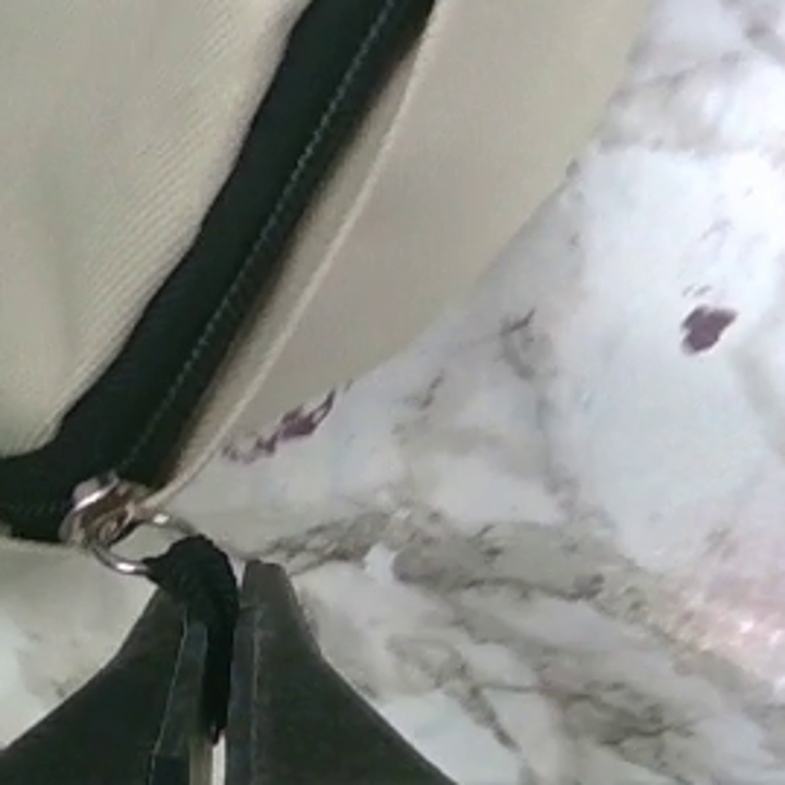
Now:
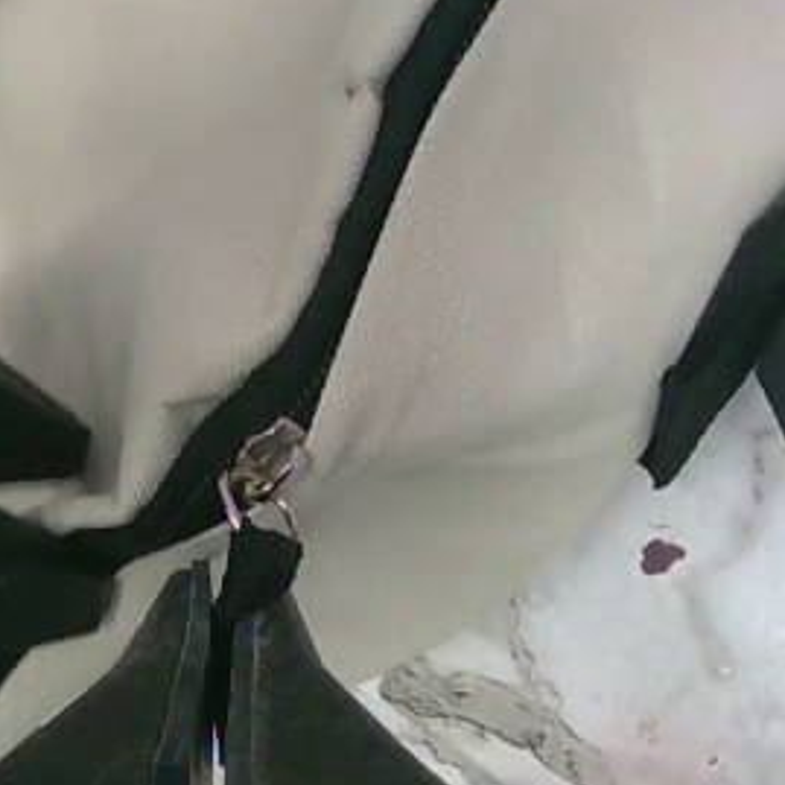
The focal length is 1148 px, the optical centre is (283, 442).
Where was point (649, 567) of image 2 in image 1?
[695, 343]
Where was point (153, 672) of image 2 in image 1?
on the gripper
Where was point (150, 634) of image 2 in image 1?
on the gripper
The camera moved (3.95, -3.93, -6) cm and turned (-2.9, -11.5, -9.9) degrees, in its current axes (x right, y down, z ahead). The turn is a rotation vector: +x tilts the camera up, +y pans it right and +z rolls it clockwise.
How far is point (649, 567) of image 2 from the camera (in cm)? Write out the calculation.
In image 1: (695, 343)
Lens distortion: small
With the camera's turn undone = (695, 343) rotated by (2.9, 11.5, 9.9) degrees = (999, 373)
Parallax in x = 999 - 649 = 350 px
Pixels from centre = 999 - 283 = 716 px
Depth = (focal length * move right - pixels from centre * move ahead) / parallax = (1148 * 3.95 - 716 * (-6)) / 350 = (4534.6 - (-4296)) / 350 = 8830.6 / 350 = 25.2 cm
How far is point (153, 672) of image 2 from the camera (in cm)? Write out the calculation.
In image 1: it moves with the camera, so can't triangulate
Depth ≈ 10.4 cm
